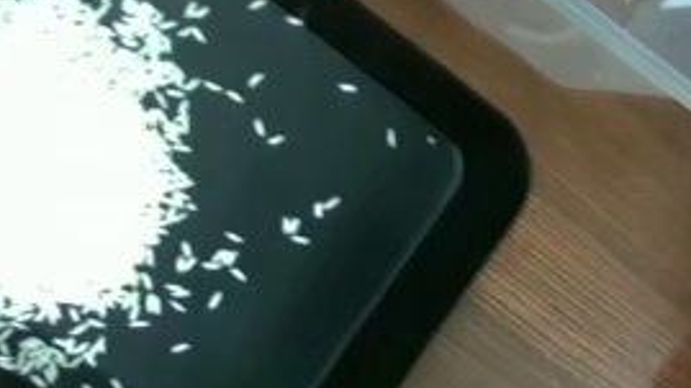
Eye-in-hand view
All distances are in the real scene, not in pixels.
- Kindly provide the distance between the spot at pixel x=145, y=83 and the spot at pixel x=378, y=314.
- 0.123 meters
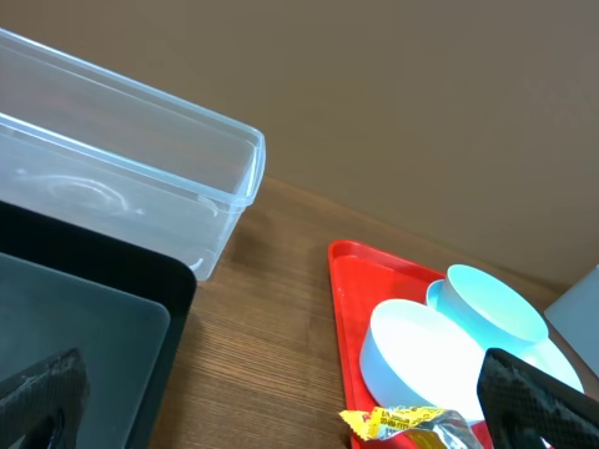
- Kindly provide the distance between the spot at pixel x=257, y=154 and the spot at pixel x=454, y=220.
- 0.377 meters
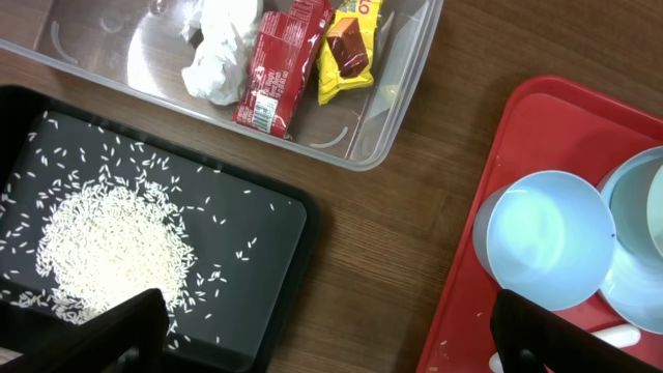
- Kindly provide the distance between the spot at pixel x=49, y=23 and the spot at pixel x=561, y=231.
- 0.504 meters
